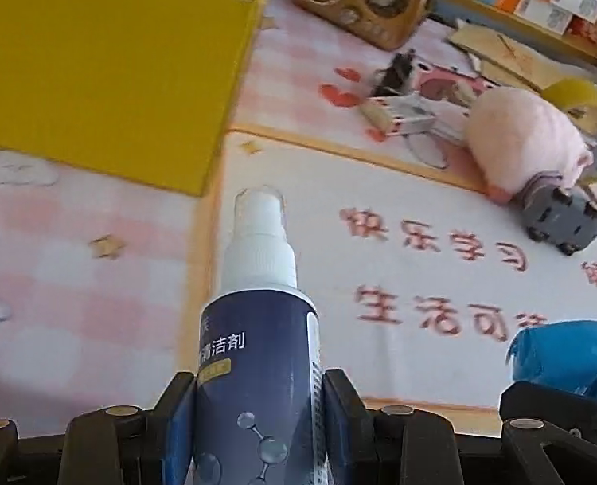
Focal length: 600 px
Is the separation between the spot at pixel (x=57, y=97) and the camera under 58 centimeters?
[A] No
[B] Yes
B
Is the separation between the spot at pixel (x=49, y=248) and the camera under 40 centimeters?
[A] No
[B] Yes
B
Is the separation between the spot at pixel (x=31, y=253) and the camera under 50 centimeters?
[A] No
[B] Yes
B
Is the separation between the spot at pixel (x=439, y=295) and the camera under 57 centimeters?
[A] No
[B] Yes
B
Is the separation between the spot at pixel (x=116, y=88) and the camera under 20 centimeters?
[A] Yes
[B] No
B
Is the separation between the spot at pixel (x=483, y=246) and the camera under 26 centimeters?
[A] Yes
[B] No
B
